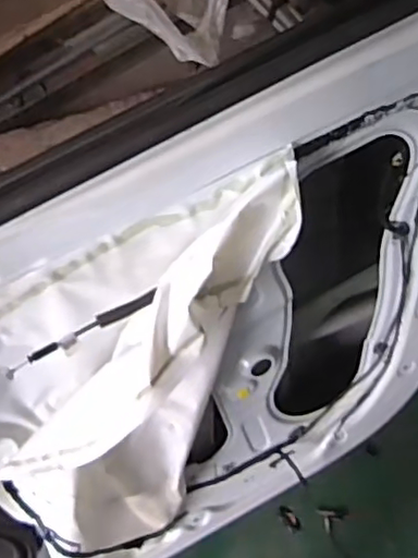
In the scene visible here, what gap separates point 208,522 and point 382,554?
34.0cm

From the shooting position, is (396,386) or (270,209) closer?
(270,209)

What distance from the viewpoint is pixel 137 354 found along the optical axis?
65.1 centimetres

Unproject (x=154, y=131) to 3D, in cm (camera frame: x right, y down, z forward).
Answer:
(-4.5, -12.4, 56.5)

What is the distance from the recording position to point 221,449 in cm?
89.5

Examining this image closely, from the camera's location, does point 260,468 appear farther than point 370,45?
Yes

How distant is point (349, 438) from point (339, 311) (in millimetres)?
215

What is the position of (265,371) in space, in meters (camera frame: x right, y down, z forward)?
(0.072, 0.117, 0.814)

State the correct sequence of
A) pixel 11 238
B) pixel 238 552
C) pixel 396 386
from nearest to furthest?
1. pixel 11 238
2. pixel 396 386
3. pixel 238 552

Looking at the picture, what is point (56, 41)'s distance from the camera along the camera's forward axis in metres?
1.124

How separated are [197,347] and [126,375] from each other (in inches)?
3.61

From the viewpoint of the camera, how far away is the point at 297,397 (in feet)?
3.324

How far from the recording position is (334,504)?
1.083 metres

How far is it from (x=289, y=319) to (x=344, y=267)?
5.80 inches

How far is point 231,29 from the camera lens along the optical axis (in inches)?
45.18

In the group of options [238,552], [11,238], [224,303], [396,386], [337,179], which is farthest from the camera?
[238,552]

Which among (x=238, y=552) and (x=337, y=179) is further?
(x=238, y=552)

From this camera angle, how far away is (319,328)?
926 mm

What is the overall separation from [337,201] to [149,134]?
1.155ft

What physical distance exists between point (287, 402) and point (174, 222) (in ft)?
1.631

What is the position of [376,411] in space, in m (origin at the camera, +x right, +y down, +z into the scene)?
(0.255, 0.202, 0.962)

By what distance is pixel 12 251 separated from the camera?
0.578 m

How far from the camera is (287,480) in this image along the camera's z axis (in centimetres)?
94.7
